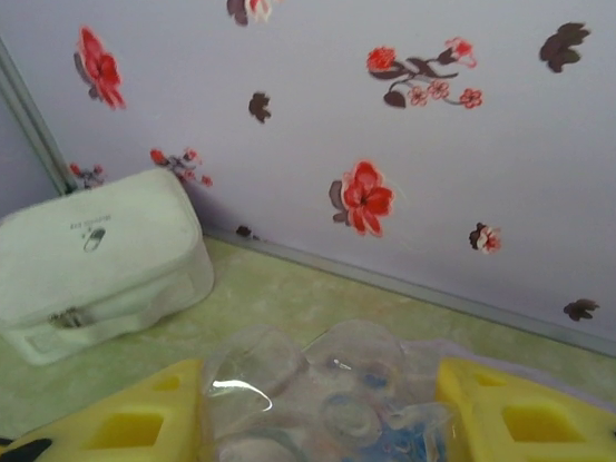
the point at 429,177 depth value: 49cm.
the point at 282,226 distance from lens: 66cm.
distance from camera to the point at 154,144: 67cm.
the point at 175,262 camera distance: 53cm.
closer: the point at 164,154 or the point at 457,220: The point at 457,220.
